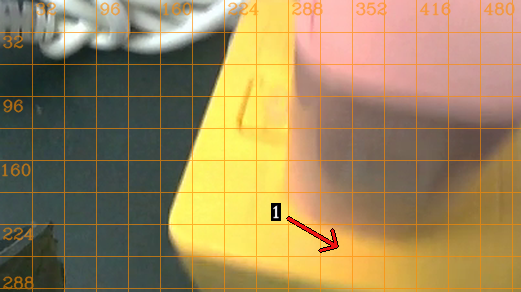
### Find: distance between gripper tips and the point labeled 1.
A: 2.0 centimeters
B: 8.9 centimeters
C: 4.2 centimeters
A

